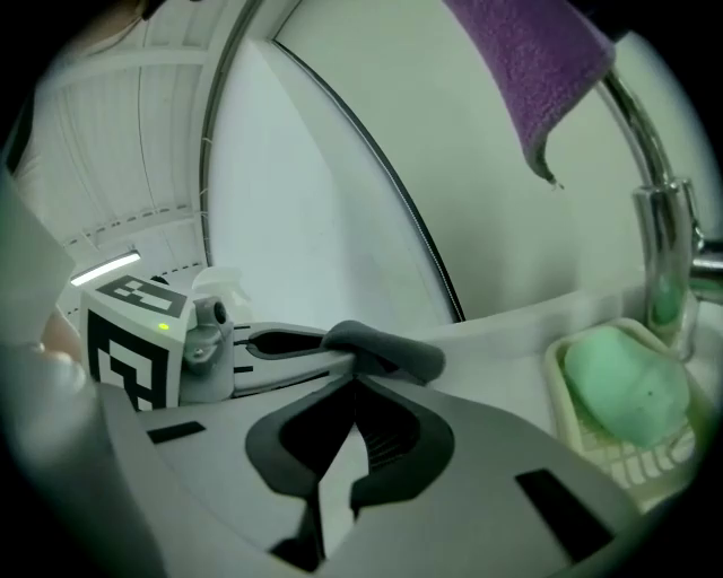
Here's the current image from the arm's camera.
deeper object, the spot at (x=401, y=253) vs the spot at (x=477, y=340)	the spot at (x=401, y=253)
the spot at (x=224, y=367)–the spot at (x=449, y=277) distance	0.385 meters
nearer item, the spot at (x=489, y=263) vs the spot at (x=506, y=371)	the spot at (x=506, y=371)
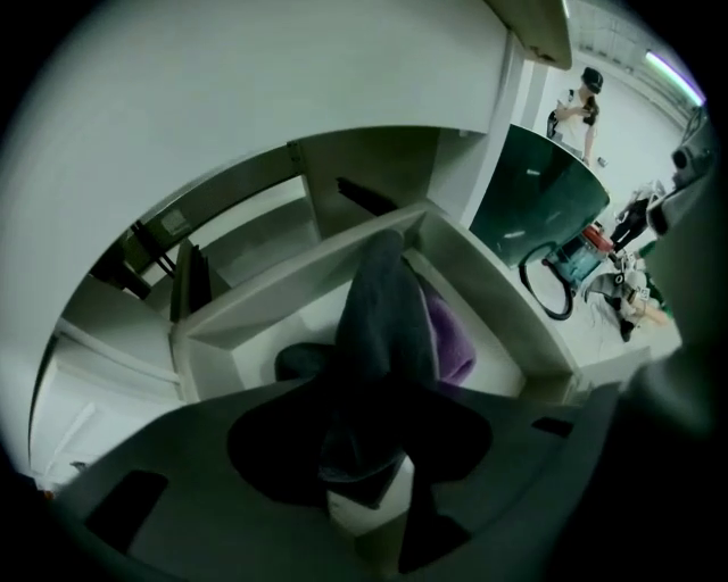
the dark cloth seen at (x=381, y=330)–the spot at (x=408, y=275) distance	0.050 meters
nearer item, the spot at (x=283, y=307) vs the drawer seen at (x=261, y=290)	the drawer seen at (x=261, y=290)
